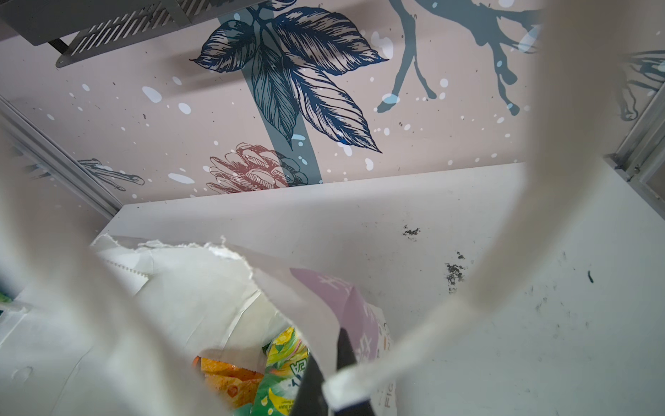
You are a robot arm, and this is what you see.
Report the depth value at pixel (568, 257). Use a full sentence.
Relative to the camera, pixel (568, 257) sits at a depth of 12.9 in.

Which one is more distant from the lens: pixel (493, 95) or pixel (490, 372)? Use a full sentence.
Of pixel (493, 95) and pixel (490, 372), the one farther from the camera is pixel (493, 95).

Which is farther from the spot the photo was taken from, pixel (303, 69) or pixel (492, 403)? Use a full sentence.
Between pixel (303, 69) and pixel (492, 403), the one lying at greater depth is pixel (303, 69).

Let me know the depth of pixel (492, 196). Use a full sentence.
From the lens, pixel (492, 196) is about 16.4 in away.

Where along the depth axis is pixel (457, 360), counting from the camera? Use a full sentence.
From the look of it, pixel (457, 360) is 11.2 in from the camera.

